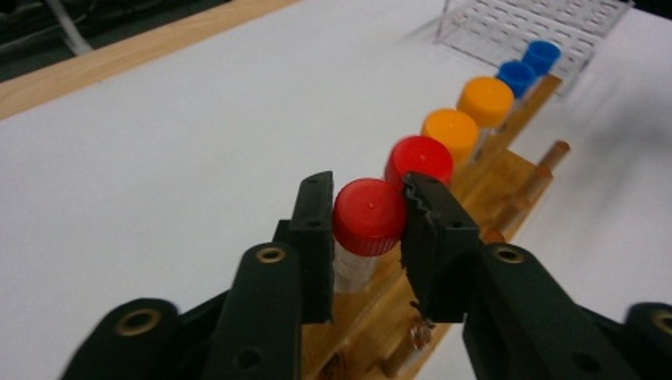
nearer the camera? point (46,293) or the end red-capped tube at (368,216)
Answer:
The nearer one is the end red-capped tube at (368,216).
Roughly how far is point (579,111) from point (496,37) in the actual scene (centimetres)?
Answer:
I'd say 11.6 cm.
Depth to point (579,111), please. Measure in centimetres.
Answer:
About 33.7 cm.
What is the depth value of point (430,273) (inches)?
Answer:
About 3.0 in from the camera.
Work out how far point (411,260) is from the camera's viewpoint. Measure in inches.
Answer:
About 3.4 in.
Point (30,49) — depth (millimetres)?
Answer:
The depth is 1406 mm.
